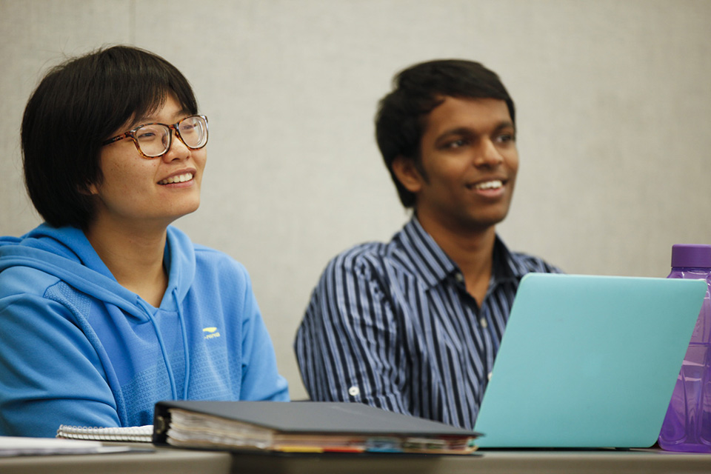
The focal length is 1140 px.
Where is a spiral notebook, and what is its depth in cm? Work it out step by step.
Position in the image: (107, 433)
Endpoints: (57, 432), (152, 434)
Size in pixels = √((152 − 57)² + (434 − 432)²) = 95 px
True size ≈ 10.0 cm
Depth = focal length × true size / size in pixels = 1140 × 10.0 / 95 = 120.0 cm
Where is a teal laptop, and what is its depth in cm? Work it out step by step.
Position in the image: (587, 362)
Endpoints: (478, 431), (705, 286)
Size in pixels = √((705 − 478)² + (431 − 286)²) = 269 px
True size ≈ 29.9 cm
Depth = focal length × true size / size in pixels = 1140 × 29.9 / 269 = 126.7 cm
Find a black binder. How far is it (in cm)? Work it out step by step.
Position in the image: (304, 427)
Endpoints: (155, 421), (478, 434)
Size in pixels = √((478 − 155)² + (434 − 421)²) = 323 px
True size ≈ 31.5 cm
Depth = focal length × true size / size in pixels = 1140 × 31.5 / 323 = 111.2 cm
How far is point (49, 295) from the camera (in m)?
1.543
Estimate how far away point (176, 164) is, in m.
1.653
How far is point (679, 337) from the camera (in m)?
1.302
